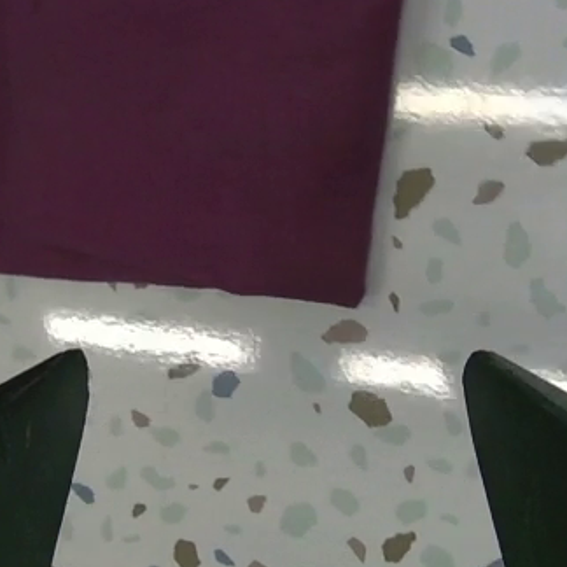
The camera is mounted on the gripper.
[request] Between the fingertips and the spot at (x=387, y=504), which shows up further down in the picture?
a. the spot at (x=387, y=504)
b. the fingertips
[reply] a
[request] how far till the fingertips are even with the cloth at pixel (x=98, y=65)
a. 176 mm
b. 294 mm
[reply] a
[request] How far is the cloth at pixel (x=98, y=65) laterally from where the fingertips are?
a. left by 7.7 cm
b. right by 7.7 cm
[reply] a
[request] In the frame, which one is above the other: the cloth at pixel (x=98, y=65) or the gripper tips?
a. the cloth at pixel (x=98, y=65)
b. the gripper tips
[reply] a
